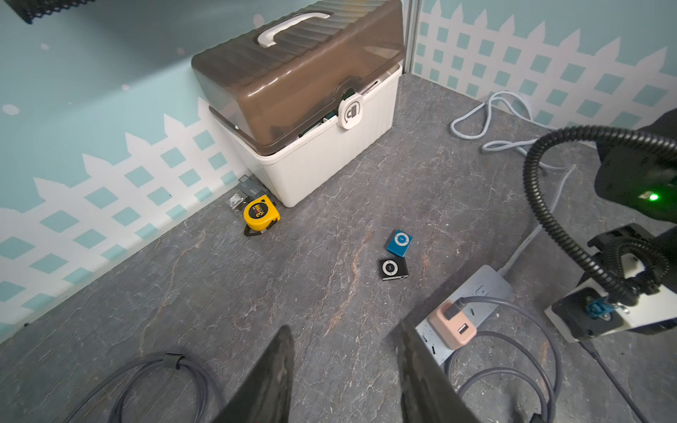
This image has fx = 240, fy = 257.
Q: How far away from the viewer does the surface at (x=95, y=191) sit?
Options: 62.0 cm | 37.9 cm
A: 37.9 cm
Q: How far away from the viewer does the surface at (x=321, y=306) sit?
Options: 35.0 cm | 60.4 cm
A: 35.0 cm
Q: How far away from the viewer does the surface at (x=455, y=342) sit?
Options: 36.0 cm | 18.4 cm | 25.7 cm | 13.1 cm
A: 25.7 cm
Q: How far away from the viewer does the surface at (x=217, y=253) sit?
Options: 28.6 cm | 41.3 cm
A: 41.3 cm
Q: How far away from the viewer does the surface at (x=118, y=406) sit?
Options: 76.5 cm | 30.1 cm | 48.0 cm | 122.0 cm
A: 30.1 cm
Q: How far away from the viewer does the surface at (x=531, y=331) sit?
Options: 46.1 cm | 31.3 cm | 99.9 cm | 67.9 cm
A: 31.3 cm
